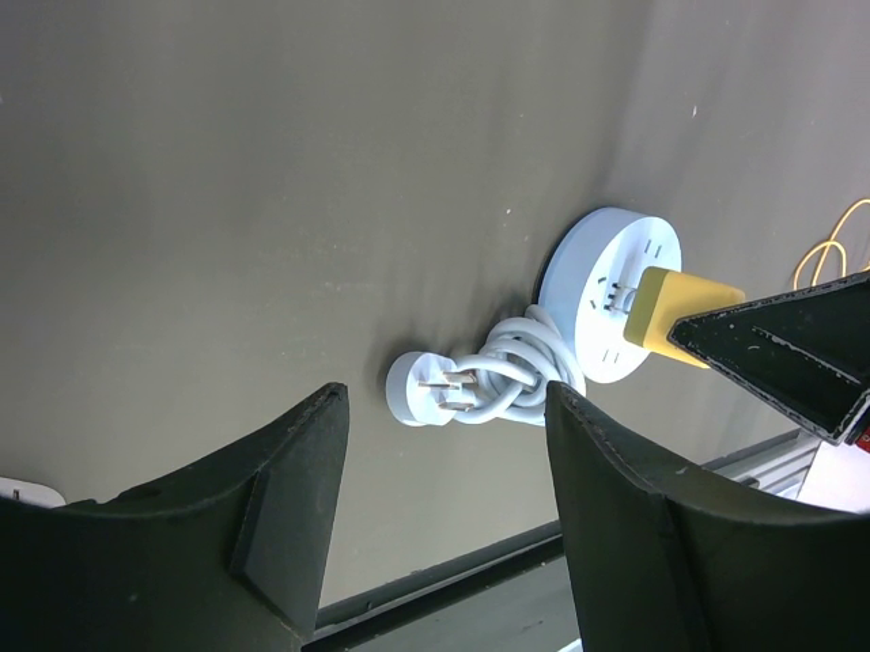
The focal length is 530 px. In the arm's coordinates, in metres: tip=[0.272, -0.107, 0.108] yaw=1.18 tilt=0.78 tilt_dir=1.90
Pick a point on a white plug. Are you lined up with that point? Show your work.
White plug: at (427, 394)
Going straight down, the gripper lands at: (311, 304)
Offset right in the picture ≈ 0.042 m
Offset up in the picture ≈ -0.047 m
Picture right, in the arm's axes = (cos(yaw), sin(yaw)) = (cos(1.18), sin(1.18)) = (0.381, 0.925)
Picture up, in the arm's axes = (-sin(yaw), cos(yaw)) = (-0.925, 0.381)
Move = offset right × picture right + offset up × picture up = 0.042 × (0.381, 0.925) + (-0.047) × (-0.925, 0.381) = (0.059, 0.021) m
Target = tip + move = (0.272, -0.107) + (0.059, 0.021) = (0.331, -0.086) m
Distance to move = √(0.059² + 0.021²) = 0.063 m
Lined up (within 0.02 m)? 0.063 ≥ 0.02, so no
